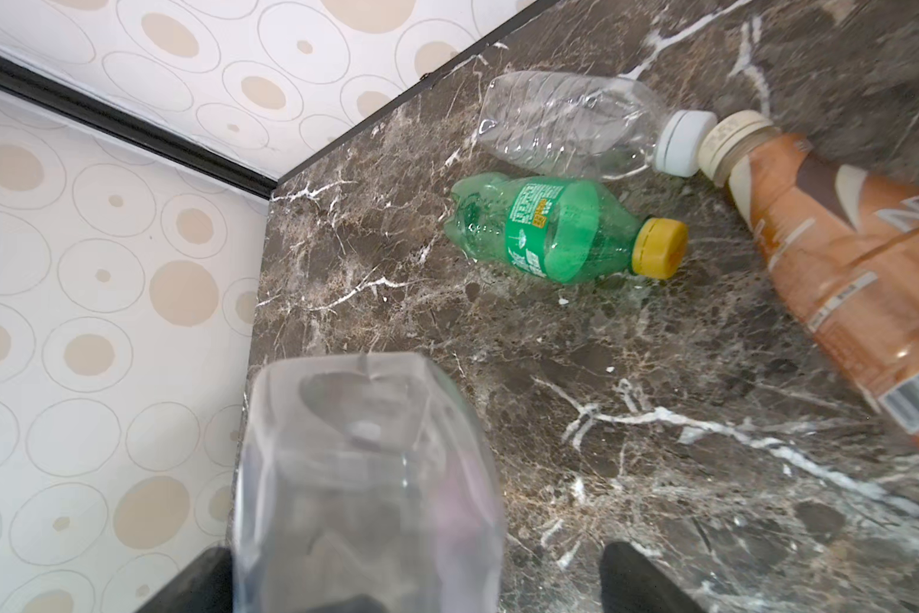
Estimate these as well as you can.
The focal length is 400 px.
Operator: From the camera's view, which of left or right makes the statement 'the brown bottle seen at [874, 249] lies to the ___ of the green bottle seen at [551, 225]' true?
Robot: right
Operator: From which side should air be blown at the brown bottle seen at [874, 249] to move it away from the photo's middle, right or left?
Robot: left
